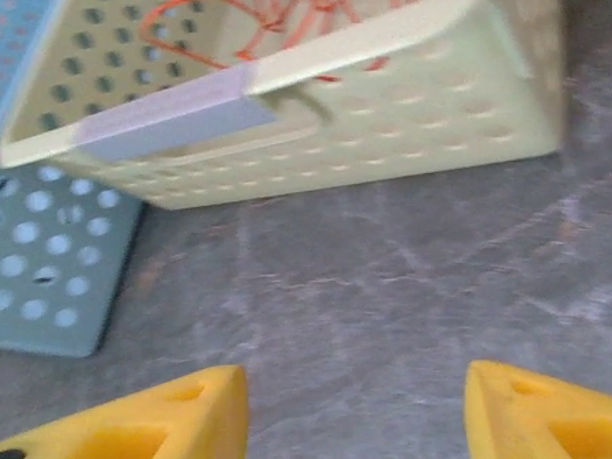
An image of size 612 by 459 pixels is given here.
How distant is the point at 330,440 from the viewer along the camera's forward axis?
176mm

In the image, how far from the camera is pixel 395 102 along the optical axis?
0.469 feet

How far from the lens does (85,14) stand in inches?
9.84

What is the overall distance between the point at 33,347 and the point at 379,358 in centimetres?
15.8

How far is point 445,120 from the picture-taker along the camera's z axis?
0.149m

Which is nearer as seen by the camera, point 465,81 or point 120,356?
point 465,81

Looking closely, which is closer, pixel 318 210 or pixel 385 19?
pixel 385 19

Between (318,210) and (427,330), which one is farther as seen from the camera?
(318,210)

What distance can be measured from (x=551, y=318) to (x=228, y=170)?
12.6 centimetres

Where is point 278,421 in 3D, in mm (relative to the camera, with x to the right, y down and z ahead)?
(-9, 66, 191)

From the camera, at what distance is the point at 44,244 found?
24.7 cm

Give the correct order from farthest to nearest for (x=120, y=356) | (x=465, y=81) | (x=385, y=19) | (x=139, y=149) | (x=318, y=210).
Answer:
(x=120, y=356) > (x=318, y=210) > (x=139, y=149) > (x=465, y=81) > (x=385, y=19)

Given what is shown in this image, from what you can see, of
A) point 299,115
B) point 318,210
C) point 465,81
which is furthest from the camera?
point 318,210

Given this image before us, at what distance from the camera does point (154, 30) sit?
0.276 m

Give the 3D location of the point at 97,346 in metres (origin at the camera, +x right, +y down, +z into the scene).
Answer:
(-0.101, 0.057, 0.273)

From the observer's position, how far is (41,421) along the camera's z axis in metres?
0.279

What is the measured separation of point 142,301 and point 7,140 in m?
0.093

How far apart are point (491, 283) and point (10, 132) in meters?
0.193

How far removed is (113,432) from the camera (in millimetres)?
77

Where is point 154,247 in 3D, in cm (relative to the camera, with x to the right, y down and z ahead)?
(-7.5, 0.8, 27.5)

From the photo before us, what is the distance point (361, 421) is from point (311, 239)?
71mm

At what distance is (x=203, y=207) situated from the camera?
0.862ft
